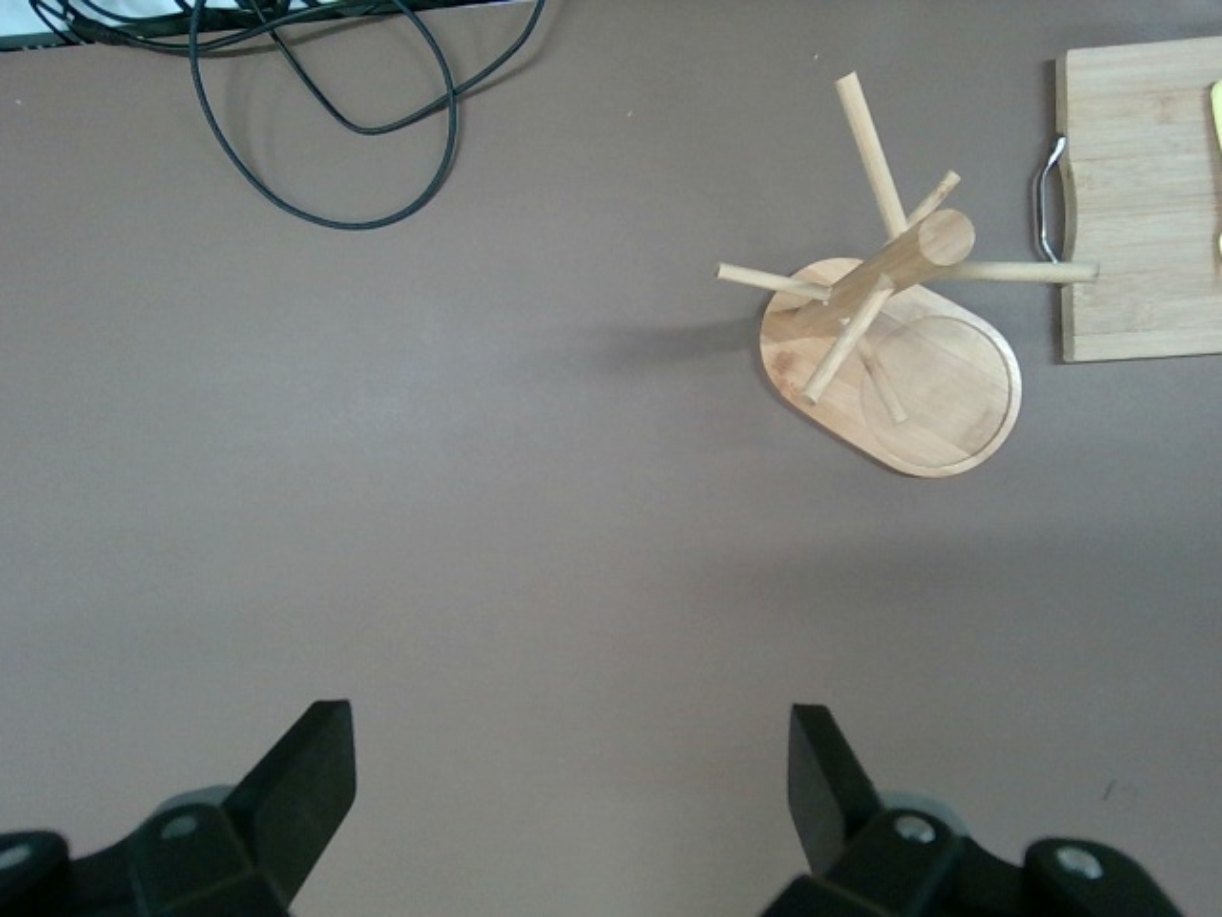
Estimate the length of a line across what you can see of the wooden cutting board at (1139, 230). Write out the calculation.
Real span ≈ 23.5 cm
Endpoints: (1139, 46), (1139, 356)
Span in the image = 356 - 46 = 310 px
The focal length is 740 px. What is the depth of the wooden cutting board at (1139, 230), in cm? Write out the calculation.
Depth = focal length × real span / span in the image = 740 × 23.5 / 310 = 56.1 cm
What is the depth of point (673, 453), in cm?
61.4
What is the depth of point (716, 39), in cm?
59.3
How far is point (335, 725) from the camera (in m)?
0.14
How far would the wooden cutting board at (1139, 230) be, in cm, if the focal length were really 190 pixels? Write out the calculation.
Depth = focal length × real span / span in the image = 190 × 23.5 / 310 = 14.4 cm
